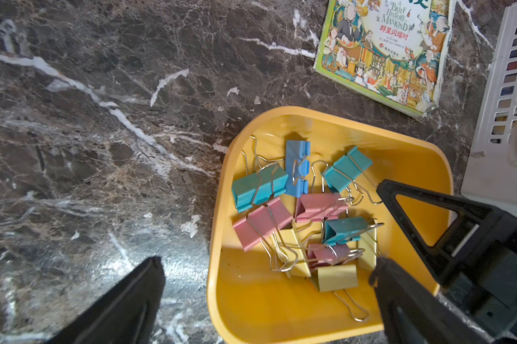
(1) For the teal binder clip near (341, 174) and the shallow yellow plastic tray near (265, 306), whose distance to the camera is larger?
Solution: the teal binder clip
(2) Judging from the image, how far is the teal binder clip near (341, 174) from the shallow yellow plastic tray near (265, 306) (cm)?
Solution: 13.4cm
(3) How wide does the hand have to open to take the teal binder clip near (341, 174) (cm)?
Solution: 2.6cm
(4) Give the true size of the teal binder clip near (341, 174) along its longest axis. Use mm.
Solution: 49mm
